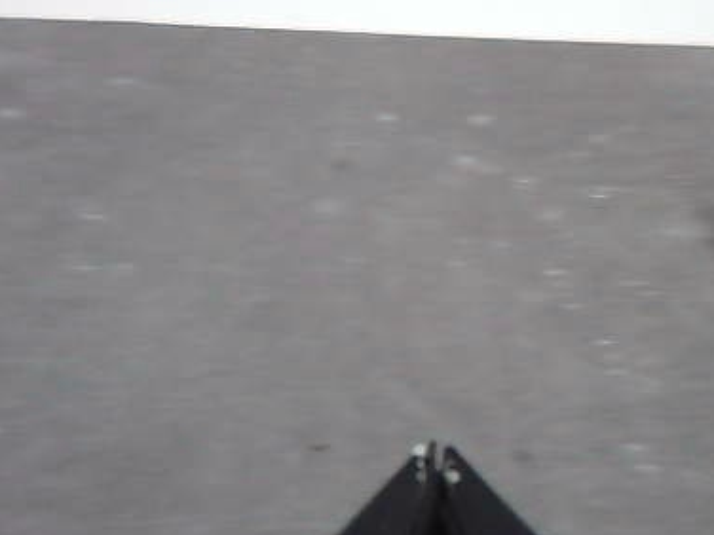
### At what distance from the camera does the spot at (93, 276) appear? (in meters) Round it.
0.40

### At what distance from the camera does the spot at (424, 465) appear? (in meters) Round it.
0.12

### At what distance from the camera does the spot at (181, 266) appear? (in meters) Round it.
0.41

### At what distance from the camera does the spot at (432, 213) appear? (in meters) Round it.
0.46

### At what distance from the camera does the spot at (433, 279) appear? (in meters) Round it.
0.40

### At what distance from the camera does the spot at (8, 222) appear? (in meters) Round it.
0.44

